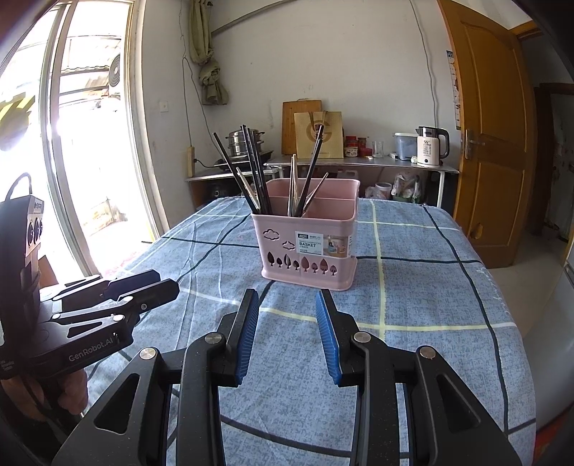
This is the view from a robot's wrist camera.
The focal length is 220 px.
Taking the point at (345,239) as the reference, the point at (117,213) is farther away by 282.4 centimeters.
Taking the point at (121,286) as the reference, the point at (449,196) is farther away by 92.5 centimeters.
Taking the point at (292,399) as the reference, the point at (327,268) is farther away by 13.3 centimeters.
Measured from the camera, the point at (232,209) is 67.0 centimeters away.
